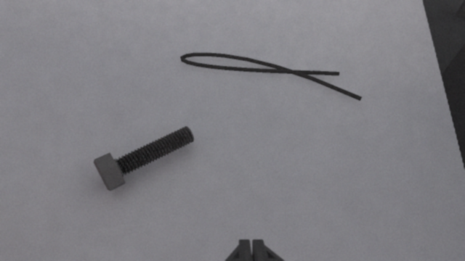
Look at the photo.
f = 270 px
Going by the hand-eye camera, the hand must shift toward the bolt up.
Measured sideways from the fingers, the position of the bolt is 101 mm left.
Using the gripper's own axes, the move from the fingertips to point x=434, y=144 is 234 mm right, 46 mm up and 204 mm forward.
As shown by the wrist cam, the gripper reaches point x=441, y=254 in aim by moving down.
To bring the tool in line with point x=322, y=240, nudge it right.
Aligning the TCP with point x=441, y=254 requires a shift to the right.
